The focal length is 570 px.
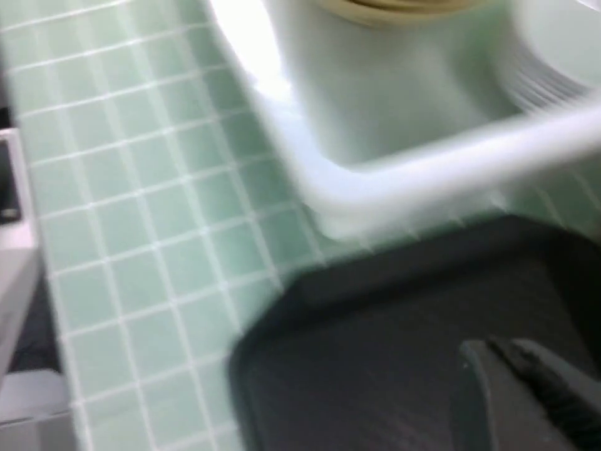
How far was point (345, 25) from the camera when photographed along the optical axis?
1.758 feet

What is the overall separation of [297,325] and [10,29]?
1.241ft

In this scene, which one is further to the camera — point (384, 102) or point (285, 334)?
point (384, 102)

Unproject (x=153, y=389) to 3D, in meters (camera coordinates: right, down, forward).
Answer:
(-0.103, 0.116, 0.398)

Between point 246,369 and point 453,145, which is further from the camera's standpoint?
point 246,369

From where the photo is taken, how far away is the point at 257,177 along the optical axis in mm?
469

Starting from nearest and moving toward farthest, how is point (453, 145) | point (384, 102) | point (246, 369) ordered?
point (453, 145) → point (246, 369) → point (384, 102)

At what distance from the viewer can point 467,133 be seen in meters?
0.49

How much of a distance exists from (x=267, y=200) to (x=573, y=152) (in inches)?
8.97

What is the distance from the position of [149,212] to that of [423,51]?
11.30 inches

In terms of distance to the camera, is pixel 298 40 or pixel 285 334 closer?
pixel 285 334

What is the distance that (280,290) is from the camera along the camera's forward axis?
0.43m

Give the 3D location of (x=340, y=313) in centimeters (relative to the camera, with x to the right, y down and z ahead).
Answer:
(2.9, 6.5, 41.6)

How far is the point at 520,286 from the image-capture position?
1.446ft

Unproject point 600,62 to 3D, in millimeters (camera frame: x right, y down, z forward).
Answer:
(228, -124, 441)

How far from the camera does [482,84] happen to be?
20.33 inches

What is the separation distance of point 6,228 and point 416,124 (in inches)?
13.73

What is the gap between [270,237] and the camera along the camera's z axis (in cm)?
44.8

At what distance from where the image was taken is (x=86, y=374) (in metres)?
0.40

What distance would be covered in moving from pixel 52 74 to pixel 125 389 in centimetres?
28.6

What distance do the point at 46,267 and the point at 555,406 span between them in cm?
41.5

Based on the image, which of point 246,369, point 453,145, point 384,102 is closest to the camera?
point 453,145

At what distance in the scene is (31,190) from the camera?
1.502 feet
